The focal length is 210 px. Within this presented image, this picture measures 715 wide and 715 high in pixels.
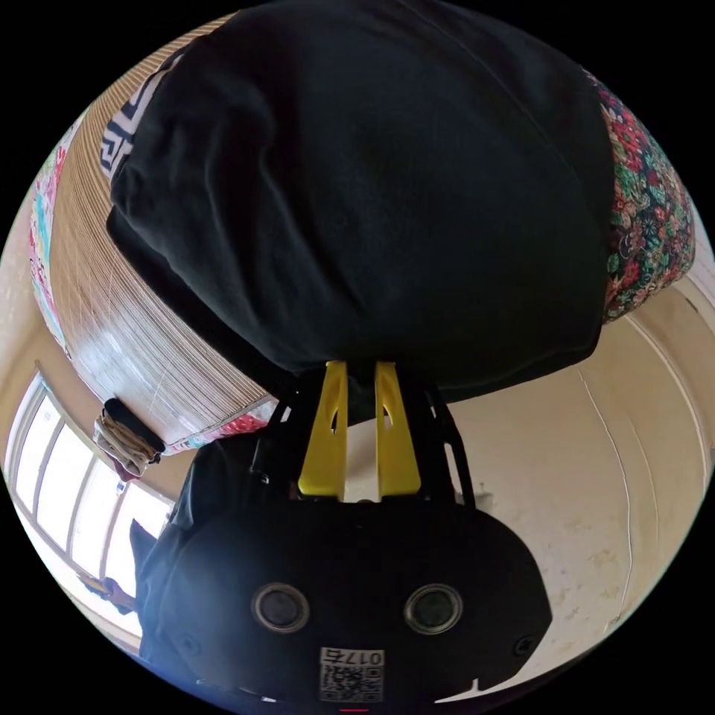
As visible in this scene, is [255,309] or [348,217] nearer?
[348,217]

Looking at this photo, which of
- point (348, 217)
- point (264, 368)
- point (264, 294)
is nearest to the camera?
point (348, 217)

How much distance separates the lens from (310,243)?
74 mm

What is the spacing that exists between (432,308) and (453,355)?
0.109 feet

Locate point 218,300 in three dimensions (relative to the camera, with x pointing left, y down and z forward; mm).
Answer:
(74, -34, 95)

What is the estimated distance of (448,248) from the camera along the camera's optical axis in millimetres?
70

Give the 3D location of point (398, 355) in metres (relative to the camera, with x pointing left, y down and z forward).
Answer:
(-0.024, -0.004, 0.111)

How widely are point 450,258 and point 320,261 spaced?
5.4 centimetres

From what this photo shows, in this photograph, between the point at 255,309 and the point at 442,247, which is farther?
the point at 255,309

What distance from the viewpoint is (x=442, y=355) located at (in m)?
0.108

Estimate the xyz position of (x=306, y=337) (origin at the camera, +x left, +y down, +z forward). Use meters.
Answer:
(0.026, -0.014, 0.109)

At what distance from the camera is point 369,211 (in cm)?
6.5

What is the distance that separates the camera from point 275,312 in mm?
100

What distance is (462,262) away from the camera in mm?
73

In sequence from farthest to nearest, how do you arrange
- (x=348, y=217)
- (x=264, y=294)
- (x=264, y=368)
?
(x=264, y=368) → (x=264, y=294) → (x=348, y=217)

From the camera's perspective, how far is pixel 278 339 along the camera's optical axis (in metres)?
0.113

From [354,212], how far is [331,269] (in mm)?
25

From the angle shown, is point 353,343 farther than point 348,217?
Yes

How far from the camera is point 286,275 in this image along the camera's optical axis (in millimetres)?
86

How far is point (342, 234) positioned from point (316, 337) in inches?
2.10

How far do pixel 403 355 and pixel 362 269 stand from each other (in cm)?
5.1

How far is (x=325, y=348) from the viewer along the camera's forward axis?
0.111 m

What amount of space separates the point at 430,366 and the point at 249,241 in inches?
4.42
